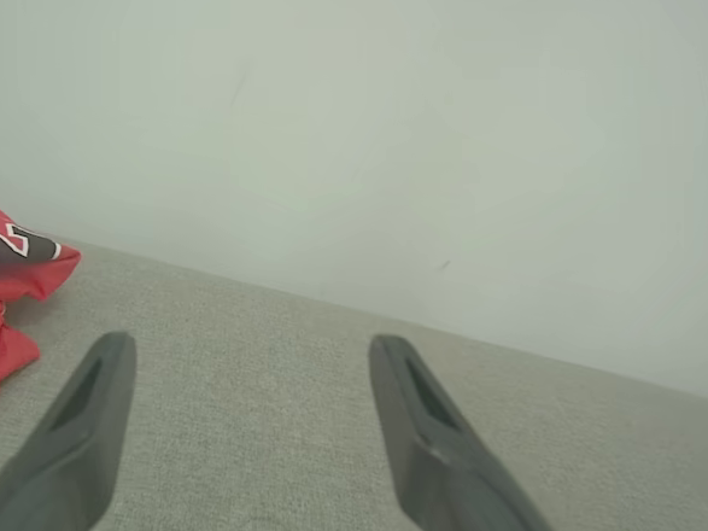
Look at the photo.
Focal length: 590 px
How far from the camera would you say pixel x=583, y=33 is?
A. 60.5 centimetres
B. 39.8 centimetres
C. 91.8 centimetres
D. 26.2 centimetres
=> A
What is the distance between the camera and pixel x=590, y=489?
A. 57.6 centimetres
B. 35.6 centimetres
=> B
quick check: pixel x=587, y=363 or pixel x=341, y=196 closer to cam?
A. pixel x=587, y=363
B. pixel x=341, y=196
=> B
